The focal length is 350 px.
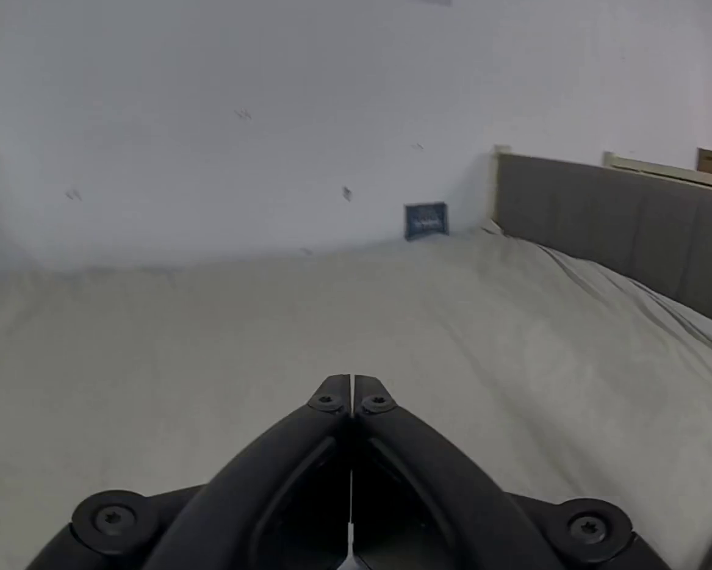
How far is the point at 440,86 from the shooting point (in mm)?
1093

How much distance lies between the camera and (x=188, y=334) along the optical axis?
2.181ft

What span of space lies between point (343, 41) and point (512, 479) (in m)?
1.22

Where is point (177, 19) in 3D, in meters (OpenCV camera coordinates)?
(-0.579, -0.808, 0.772)

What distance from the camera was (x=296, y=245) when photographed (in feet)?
3.90

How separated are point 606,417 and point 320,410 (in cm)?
53.6

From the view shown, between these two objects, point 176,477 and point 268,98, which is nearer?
point 176,477

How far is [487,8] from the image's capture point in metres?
1.00

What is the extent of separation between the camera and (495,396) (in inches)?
19.71

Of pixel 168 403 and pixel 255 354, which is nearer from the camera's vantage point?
pixel 168 403

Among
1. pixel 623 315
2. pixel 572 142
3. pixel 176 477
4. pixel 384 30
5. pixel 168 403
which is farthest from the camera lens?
pixel 572 142

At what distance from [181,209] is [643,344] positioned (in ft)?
4.26

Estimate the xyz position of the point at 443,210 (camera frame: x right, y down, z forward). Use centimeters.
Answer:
(34.2, -28.4, 129.1)

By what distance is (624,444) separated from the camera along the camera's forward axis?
0.37 meters

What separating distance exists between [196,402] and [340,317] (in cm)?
34.6

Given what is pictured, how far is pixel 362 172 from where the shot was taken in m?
1.15

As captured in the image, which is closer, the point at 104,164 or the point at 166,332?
the point at 166,332

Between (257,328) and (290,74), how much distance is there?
79.8 centimetres

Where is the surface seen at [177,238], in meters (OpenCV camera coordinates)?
(-0.602, -0.138, 1.067)

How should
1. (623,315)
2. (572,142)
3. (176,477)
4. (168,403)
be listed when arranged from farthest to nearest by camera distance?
(572,142)
(623,315)
(168,403)
(176,477)

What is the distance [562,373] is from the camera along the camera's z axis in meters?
0.52

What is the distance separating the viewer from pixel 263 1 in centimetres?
82.1

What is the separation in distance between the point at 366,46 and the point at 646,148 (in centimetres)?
185.6
